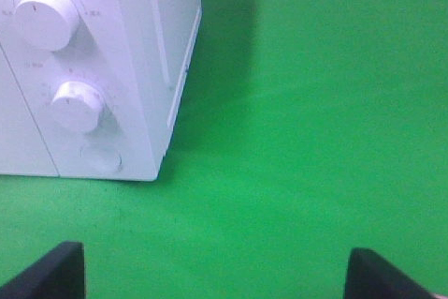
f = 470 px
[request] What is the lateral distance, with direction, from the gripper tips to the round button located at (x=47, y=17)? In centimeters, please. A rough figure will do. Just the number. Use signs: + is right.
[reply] -10
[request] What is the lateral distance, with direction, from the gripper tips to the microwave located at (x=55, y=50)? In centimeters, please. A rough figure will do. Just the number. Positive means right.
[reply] -10
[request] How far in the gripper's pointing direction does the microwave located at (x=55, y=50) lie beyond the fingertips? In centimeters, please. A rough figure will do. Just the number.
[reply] 21
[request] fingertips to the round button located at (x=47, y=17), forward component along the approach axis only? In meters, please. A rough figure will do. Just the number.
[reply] 0.20
